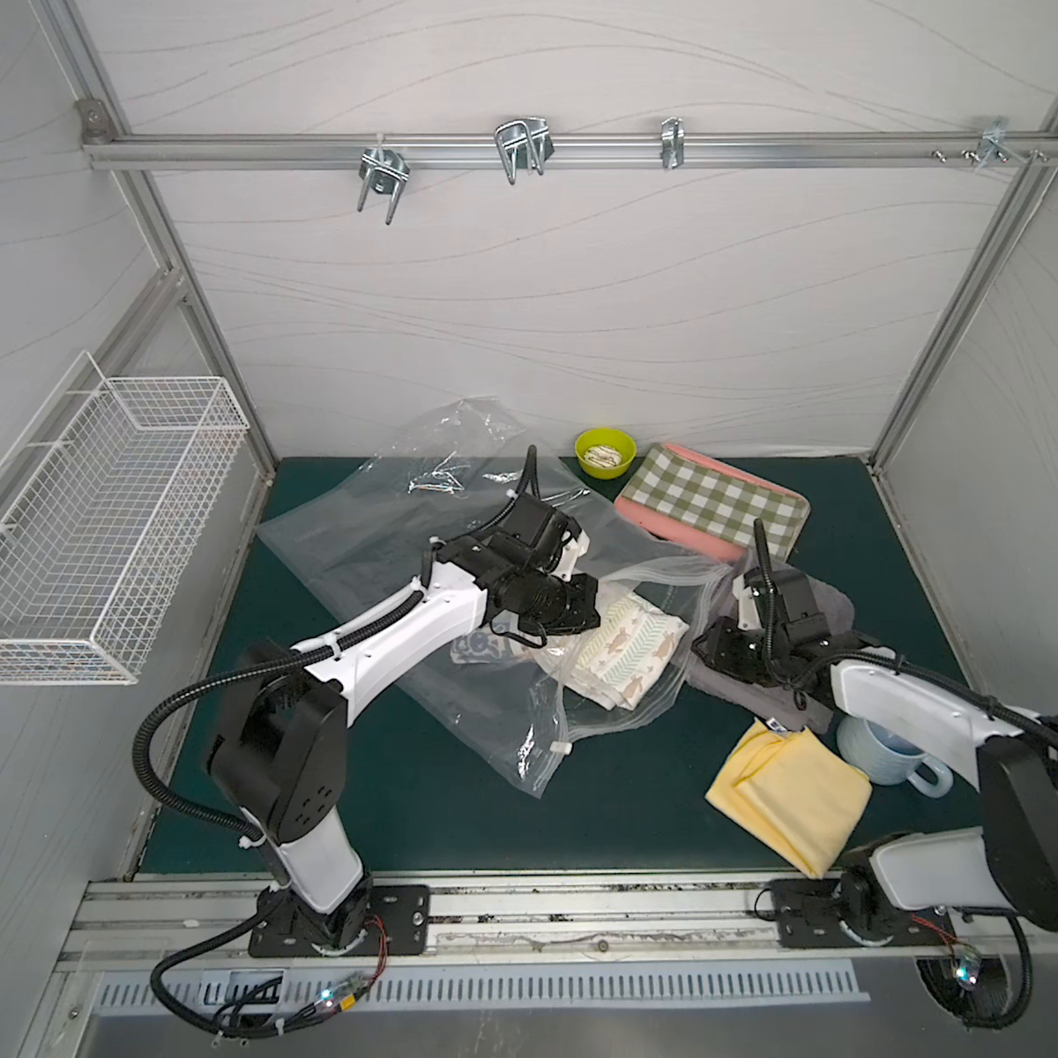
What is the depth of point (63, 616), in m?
0.656
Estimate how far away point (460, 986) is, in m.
0.717
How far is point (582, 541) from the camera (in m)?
0.829
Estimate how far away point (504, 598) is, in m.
0.629
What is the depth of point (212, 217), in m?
0.913
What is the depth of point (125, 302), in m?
0.868
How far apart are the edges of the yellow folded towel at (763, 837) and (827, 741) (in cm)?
16.0
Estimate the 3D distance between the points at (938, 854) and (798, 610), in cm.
25.4
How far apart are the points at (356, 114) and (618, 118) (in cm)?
33.1
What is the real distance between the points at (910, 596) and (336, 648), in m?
0.948
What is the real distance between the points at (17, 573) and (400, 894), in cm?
54.3
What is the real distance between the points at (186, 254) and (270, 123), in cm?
24.5
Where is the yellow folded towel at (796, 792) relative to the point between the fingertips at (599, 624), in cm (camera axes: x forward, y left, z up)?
-0.9, -25.7, -21.7
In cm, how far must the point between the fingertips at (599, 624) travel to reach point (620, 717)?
15.3
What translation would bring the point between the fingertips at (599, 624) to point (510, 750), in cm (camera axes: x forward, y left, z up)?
-1.1, 11.7, -16.2
